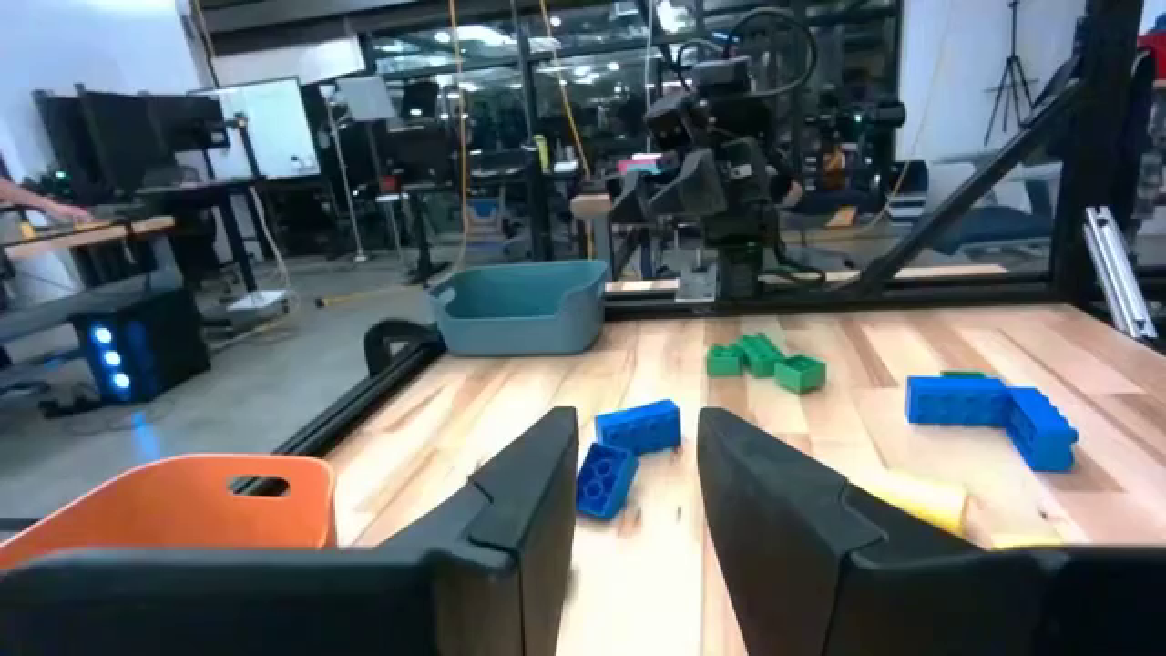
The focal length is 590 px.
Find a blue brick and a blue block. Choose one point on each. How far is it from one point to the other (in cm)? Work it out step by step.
Blue brick: at (950, 399), depth ≈ 45.0 cm
Blue block: at (642, 429), depth ≈ 45.1 cm
Difference in the image plane ≈ 23.8 cm
Depth difference = 45.1 - 45.0 = 0.1 cm
Straight-line distance = sqrt(difference in the image plane^2 + depth difference^2) = sqrt(23.8^2 + 0.1^2) = 23.8 cm
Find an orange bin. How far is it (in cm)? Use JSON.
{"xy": [168, 507], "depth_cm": 35.8}
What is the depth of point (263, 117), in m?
4.68
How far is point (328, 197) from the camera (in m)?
5.17
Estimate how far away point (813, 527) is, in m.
0.06
